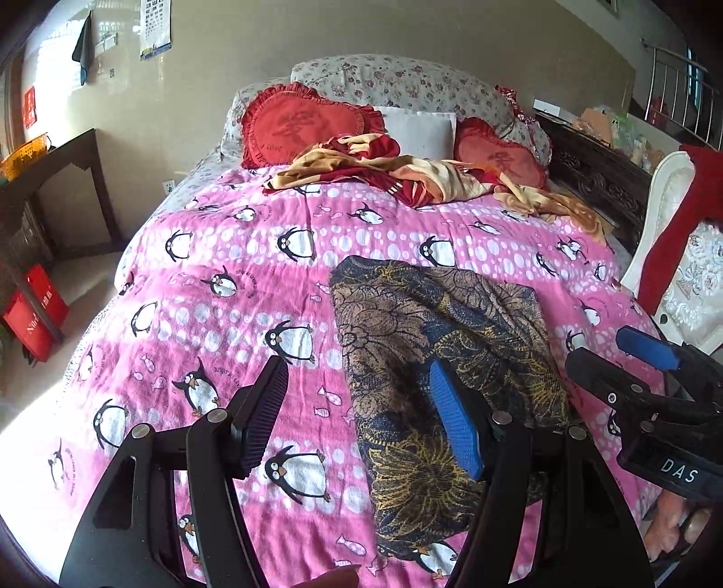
What's the depth to the spot at 547,132 in cm? Round it. Use a full sentence.
From the lens, the spot at 547,132 is about 103 cm away.
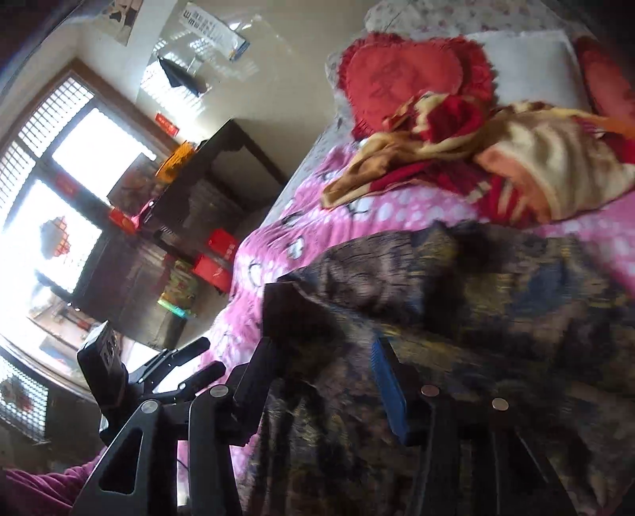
What's the depth to the spot at 237,139 in cm? Round it. Use a full sentence.
From the lens, the spot at 237,139 is about 138 cm away.
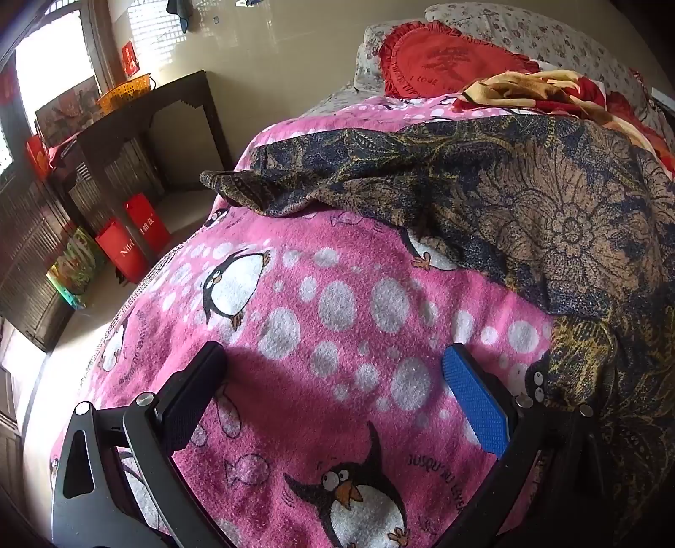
What's the depth to the spot at 442,119 in cm? Round it. Use a full sentence.
From the lens, the spot at 442,119 is about 20 cm away.
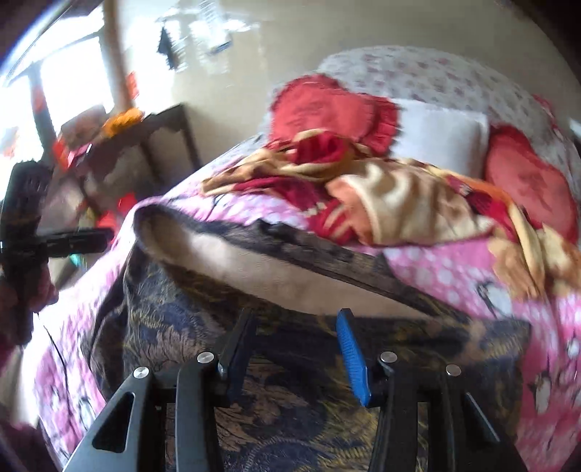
What's the depth to the spot at 240,334 in cm? Round it. Use a full sentence.
From the lens, the spot at 240,334 is about 9 cm away.
